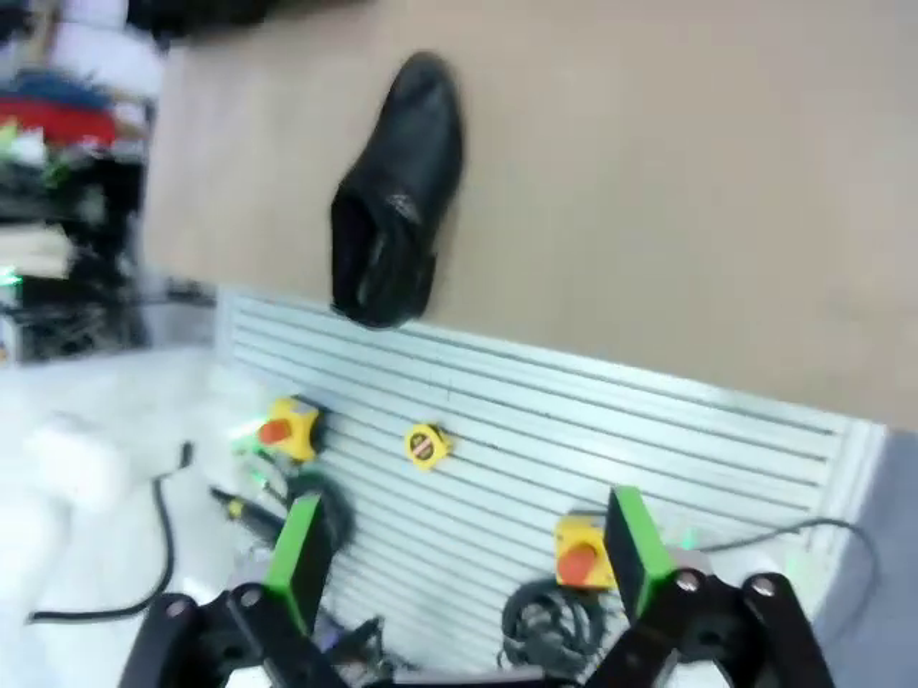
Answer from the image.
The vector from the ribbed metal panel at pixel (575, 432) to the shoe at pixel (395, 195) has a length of 34.6 cm.
